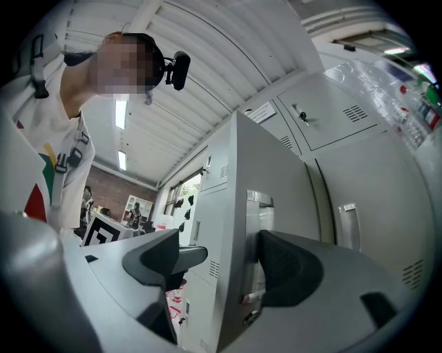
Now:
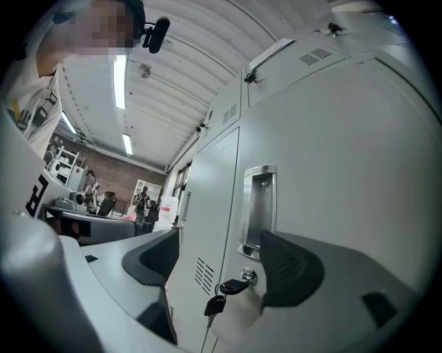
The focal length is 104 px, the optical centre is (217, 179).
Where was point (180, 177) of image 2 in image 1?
[172, 194]
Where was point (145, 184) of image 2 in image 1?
[136, 200]
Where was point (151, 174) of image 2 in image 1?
[143, 190]
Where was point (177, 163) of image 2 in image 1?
[170, 180]
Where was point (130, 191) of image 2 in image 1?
[121, 206]
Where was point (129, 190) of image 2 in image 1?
[120, 205]
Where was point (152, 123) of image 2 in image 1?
[148, 143]
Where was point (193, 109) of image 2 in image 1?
[187, 134]
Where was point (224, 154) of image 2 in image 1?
[222, 202]
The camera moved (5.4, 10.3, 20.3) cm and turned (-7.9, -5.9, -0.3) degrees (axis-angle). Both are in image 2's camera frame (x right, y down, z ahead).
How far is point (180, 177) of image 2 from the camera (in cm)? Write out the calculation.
In image 1: (172, 194)
Lens distortion: small
Without the rotation = (172, 194) rotated by (7.9, 5.9, 0.3) degrees = (185, 179)
Shift in x = 185 - 180 = 5 px, too small to triangulate
Depth by eye: about 365.0 cm
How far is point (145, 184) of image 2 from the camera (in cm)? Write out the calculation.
In image 1: (136, 200)
Lens distortion: too large to triangulate
Depth by eye: about 377.0 cm
